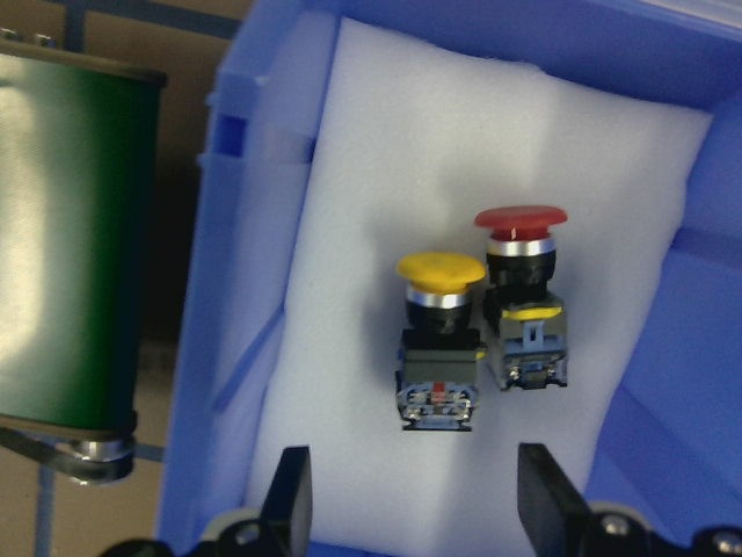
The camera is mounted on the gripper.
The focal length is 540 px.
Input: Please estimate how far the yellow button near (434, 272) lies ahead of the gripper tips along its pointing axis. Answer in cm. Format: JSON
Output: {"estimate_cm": 7.7}
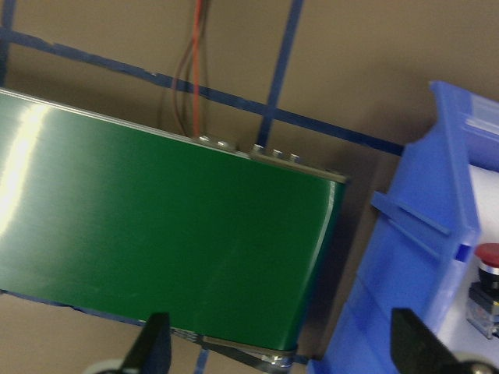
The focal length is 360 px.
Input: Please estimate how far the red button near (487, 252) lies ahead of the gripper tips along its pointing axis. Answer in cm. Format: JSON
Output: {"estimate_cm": 15.4}
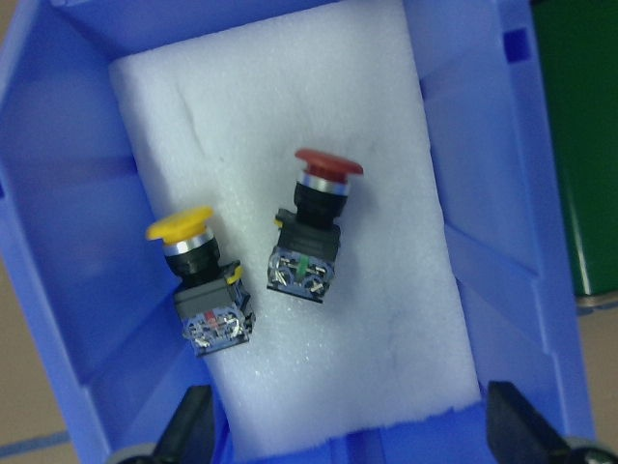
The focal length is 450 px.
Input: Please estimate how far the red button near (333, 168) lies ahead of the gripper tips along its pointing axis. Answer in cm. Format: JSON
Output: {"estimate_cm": 7.9}
